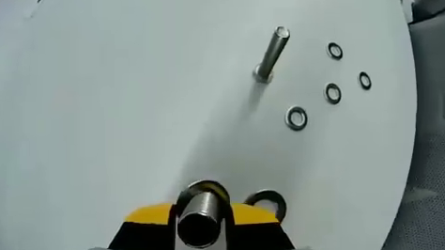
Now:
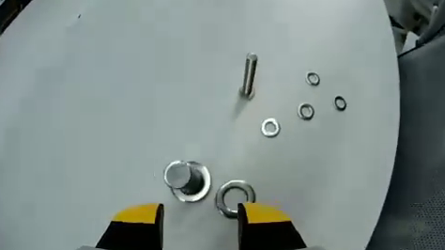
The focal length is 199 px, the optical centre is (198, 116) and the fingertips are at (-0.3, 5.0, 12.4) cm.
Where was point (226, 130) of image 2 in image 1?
[245, 123]
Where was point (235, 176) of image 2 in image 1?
[262, 180]
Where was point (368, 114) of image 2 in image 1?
[390, 92]
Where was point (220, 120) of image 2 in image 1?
[235, 111]
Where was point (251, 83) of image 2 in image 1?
[273, 63]
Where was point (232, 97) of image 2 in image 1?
[245, 81]
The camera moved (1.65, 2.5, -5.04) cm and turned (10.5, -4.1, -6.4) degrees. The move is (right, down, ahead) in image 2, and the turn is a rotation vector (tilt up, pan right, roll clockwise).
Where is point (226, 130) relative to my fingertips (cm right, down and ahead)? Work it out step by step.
Same point in image 1: (245, 123)
Lens distortion: small
With the camera's turn undone = (245, 123) rotated by (-10.5, 4.1, 6.4) degrees = (259, 167)
Shift in y = 167 − 130 = 37 px
Pixels from centre = 167 − 116 = 51 px
Depth = (focal length × move down − pixels from centre × move ahead) / shift = (199 × 2.5 − 51 × (-5.04)) / 37 = (497.5 − (-257.04)) / 37 = 754.54 / 37 = 20.4 cm
Right of the camera = (x − centre x) × depth / focal length = (226 − 198) × 20.4 / 199 = 2.9 cm
Down from the camera = (y − centre y) × depth / focal length = (130 − 116) × 20.4 / 199 = 1.4 cm
From the fingertips = (right, down, depth) − fingertips = (2.9, 1.4, 20.4) − (-0.3, 5.0, 12.4) = (3.2, -3.6, 8.0) cm
Would the fingertips close on that exact spot? no
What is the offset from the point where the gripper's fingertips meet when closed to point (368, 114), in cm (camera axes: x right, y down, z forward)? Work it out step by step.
Same point in image 1: (390, 92)
Lens distortion: too large to triangulate
Estimated depth ≈ 17.7 cm
Right of the camera ≈ 20.8 cm
Down from the camera ≈ -0.3 cm
From the fingertips = (right, down, depth) − fingertips = (20.8, -0.3, 17.7) − (-0.3, 5.0, 12.4) = (21.1, -5.3, 5.3) cm
Would the fingertips close on that exact spot? no
